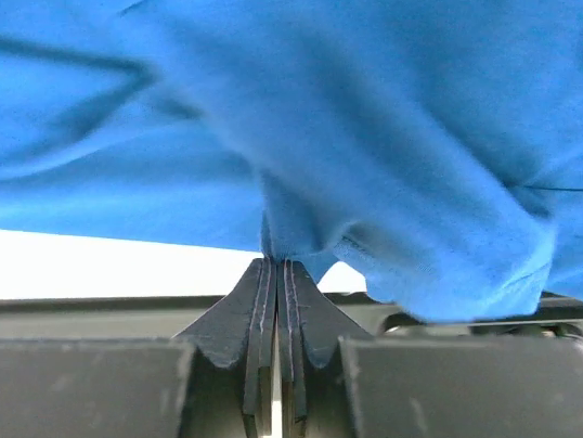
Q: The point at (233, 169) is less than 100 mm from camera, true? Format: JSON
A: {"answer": false}
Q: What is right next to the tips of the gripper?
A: The blue cloth
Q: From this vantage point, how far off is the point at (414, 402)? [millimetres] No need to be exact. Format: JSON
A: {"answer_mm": 31}
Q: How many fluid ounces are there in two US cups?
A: There are 16 US fluid ounces in two US cups.
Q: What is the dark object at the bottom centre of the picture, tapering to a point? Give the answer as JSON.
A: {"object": "gripper fingers"}
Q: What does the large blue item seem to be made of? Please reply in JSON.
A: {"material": "fabric"}
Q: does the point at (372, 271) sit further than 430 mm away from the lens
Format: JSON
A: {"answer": false}
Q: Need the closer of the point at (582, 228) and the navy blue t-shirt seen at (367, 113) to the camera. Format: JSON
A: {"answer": "navy blue t-shirt seen at (367, 113)"}
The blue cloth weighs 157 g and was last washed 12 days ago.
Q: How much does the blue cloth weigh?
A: The blue cloth weighs 157 g.
